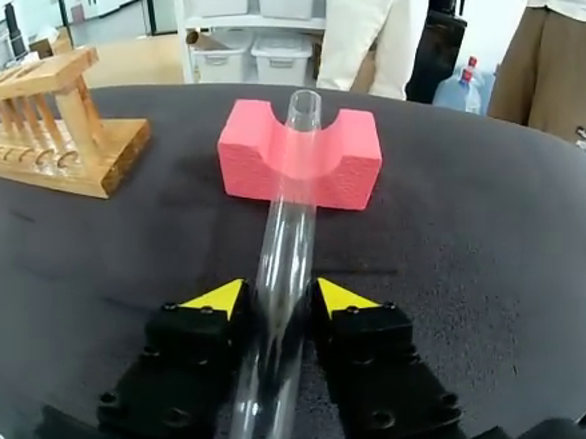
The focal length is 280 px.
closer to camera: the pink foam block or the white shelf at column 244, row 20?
The pink foam block.
